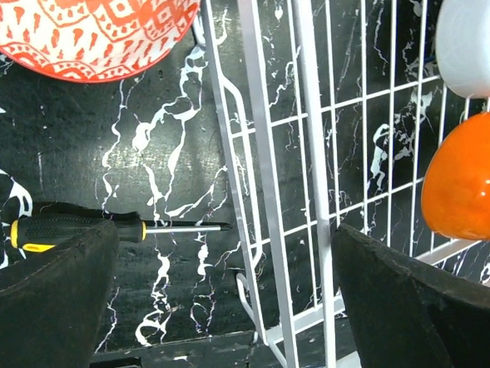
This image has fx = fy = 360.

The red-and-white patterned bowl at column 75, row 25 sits 19.7cm from the camera.
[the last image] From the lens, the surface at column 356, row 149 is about 33.0cm away.
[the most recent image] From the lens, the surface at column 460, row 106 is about 36.7cm away.
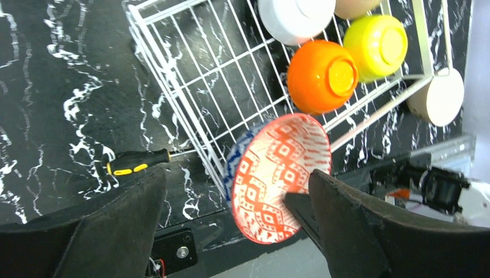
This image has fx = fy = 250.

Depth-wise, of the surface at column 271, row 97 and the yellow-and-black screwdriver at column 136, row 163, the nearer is the yellow-and-black screwdriver at column 136, row 163.
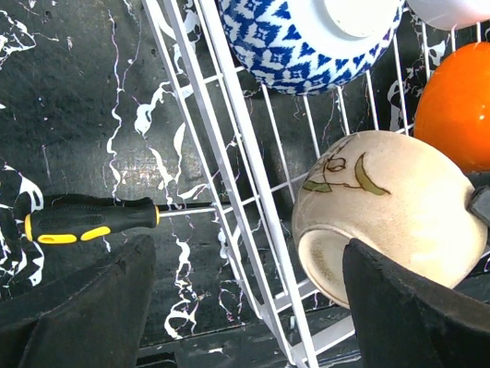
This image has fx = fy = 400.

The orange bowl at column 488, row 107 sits 26.8cm from the camera.
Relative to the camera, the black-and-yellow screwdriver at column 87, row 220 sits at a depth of 26.1cm.
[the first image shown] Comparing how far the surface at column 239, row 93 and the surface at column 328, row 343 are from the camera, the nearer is the surface at column 328, row 343.
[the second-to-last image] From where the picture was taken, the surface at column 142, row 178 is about 11.7cm away.
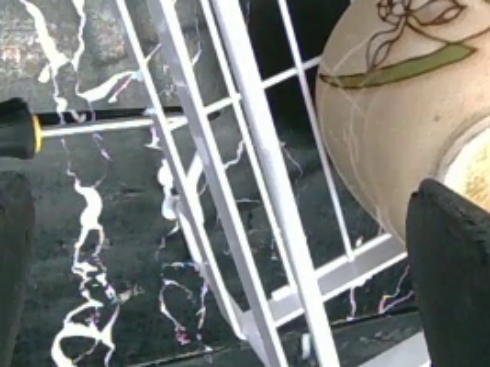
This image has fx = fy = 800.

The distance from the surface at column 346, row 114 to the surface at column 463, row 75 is 4.2cm.
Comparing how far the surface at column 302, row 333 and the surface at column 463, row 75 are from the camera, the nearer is the surface at column 463, row 75.
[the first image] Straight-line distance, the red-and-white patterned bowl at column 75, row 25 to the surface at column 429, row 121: 31.9cm.
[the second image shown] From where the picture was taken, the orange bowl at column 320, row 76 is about 35.3cm away.
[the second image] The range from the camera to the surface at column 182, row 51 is 36.0cm.
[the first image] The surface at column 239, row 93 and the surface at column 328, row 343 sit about 17.6cm from each other.
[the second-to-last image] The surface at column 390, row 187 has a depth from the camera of 20.4cm.
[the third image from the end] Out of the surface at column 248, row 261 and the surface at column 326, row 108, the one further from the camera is the surface at column 248, row 261.
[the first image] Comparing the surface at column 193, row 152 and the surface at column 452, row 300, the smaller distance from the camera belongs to the surface at column 452, row 300.
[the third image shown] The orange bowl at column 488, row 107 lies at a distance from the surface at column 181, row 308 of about 27.5cm.
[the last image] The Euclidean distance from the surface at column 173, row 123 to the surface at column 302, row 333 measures 13.5cm.
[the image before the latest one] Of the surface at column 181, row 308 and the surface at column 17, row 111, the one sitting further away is the surface at column 181, row 308.
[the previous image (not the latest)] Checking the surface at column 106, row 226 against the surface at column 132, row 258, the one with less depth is the surface at column 132, row 258.
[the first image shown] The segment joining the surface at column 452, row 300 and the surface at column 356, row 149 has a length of 27.0cm.
